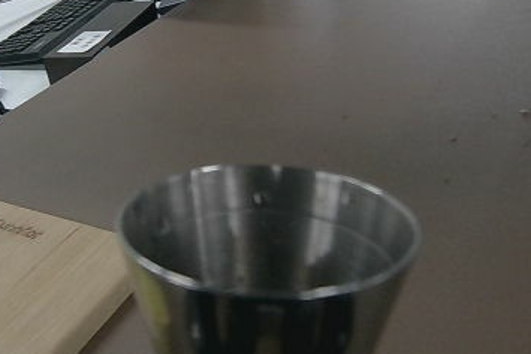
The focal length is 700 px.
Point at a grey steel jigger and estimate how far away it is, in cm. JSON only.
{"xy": [266, 268], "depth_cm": 12.5}
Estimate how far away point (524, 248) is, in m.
0.42
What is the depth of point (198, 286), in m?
0.09
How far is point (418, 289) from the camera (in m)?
0.40
